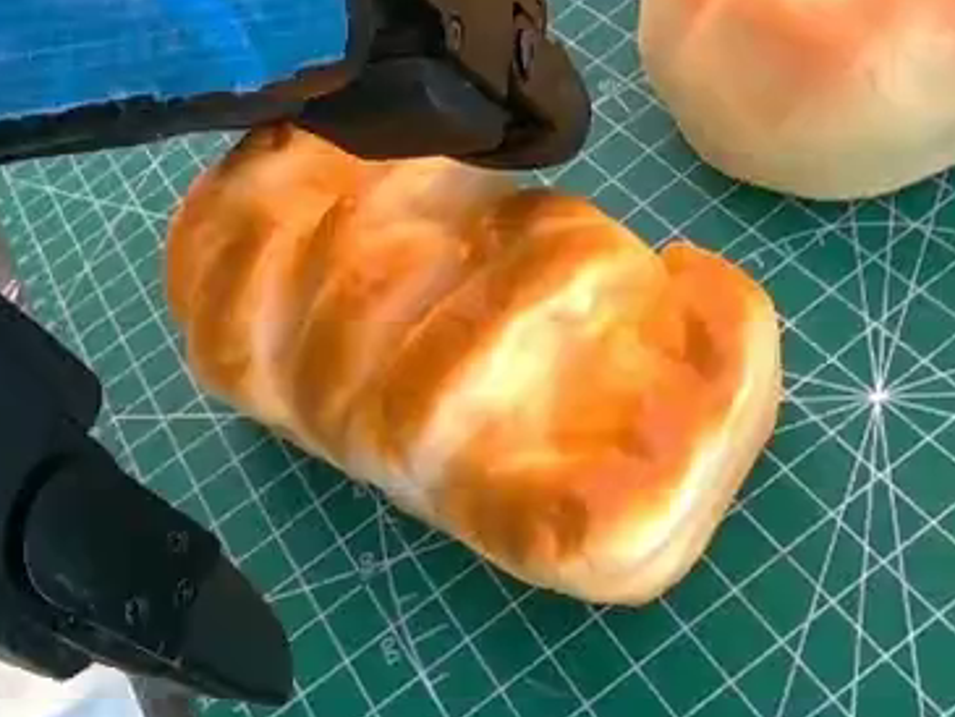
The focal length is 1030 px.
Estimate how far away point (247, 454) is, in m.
0.211
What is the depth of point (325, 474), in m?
0.201
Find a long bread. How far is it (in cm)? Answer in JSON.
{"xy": [480, 357], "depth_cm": 14.2}
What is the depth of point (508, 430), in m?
0.142
